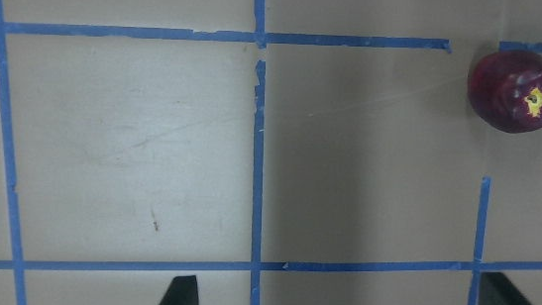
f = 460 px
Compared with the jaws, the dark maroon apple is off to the right.
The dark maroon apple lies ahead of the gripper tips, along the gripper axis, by 9.5 in.
